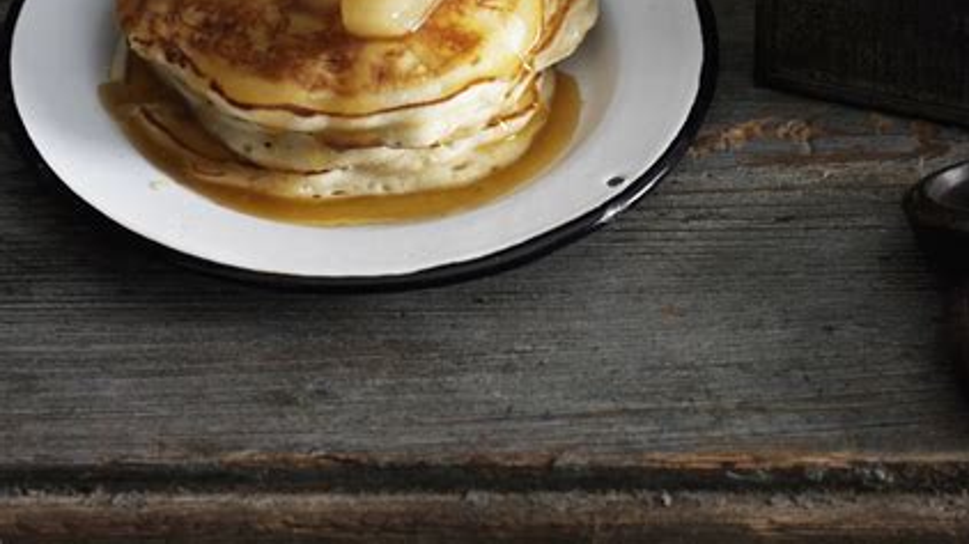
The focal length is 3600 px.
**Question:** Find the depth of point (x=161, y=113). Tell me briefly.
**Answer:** In camera coordinates, point (x=161, y=113) has a depth of 1.020 meters.

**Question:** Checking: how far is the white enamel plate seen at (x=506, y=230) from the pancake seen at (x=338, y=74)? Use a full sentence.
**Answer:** The actual distance between the white enamel plate seen at (x=506, y=230) and the pancake seen at (x=338, y=74) is close to 0.063 meters.

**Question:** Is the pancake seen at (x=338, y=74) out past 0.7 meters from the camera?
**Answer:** Yes.

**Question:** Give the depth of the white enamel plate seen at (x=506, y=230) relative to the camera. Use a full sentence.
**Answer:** In camera coordinates, the white enamel plate seen at (x=506, y=230) has a depth of 0.970 meters.

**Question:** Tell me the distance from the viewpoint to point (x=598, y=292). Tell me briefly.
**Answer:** Point (x=598, y=292) is at a depth of 0.980 meters.

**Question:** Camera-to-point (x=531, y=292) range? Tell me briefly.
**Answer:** The camera sees point (x=531, y=292) at a depth of 0.980 meters.

